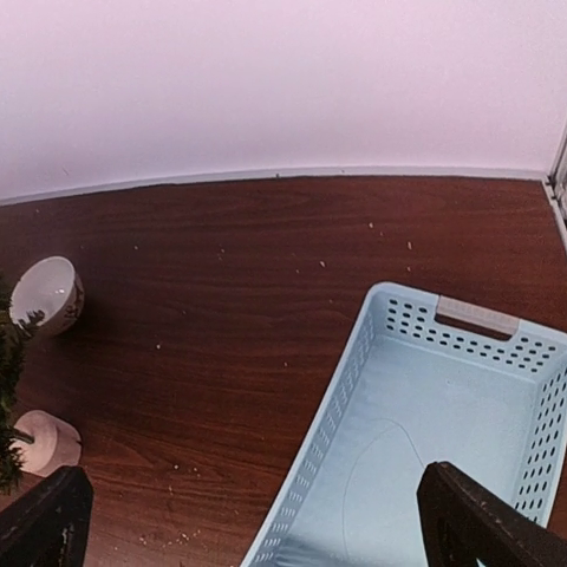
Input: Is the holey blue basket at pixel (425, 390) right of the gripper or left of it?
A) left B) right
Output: B
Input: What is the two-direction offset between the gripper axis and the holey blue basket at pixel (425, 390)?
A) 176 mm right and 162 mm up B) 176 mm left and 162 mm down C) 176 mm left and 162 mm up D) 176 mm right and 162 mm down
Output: D
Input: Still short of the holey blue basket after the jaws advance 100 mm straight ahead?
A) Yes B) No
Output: A
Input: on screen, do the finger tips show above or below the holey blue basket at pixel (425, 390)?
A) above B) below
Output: B
